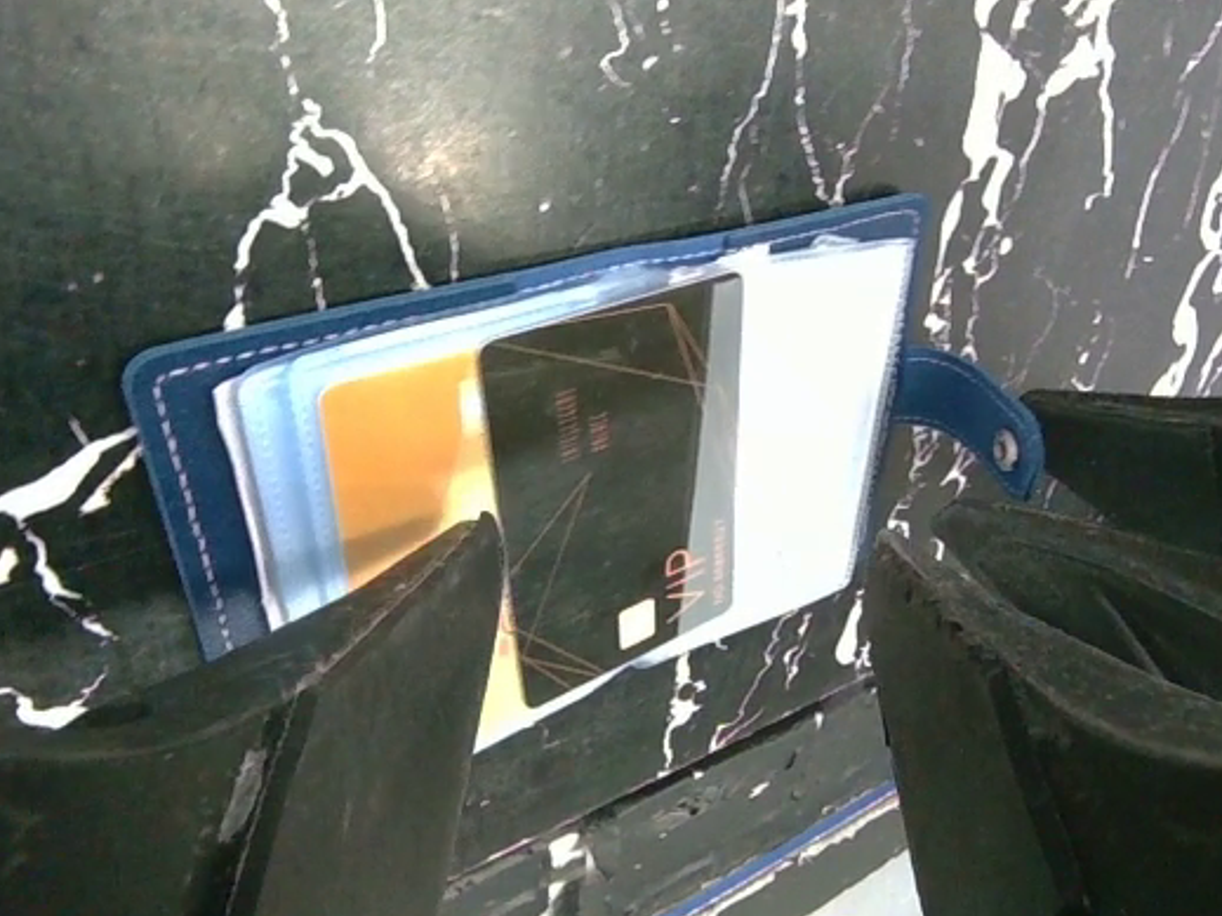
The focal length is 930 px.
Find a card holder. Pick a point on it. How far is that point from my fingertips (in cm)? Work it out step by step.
Where the fingertips would meet: at (678, 543), depth ~ 14.9 cm
Card holder: at (667, 413), depth ~ 18.0 cm
Ahead = object depth - fingertip depth = 18.0 - 14.9 = 3.1 cm
Right of the fingertips ~ -0.2 cm
Down from the fingertips ~ -2.1 cm
Total distance = sqrt(ahead**2 + right**2 + down**2) = sqrt(3.1**2 + (-0.2)**2 + (-2.1)**2) = 3.7 cm
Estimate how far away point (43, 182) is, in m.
0.111
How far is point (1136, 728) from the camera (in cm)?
7.1
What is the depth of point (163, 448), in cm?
13.3
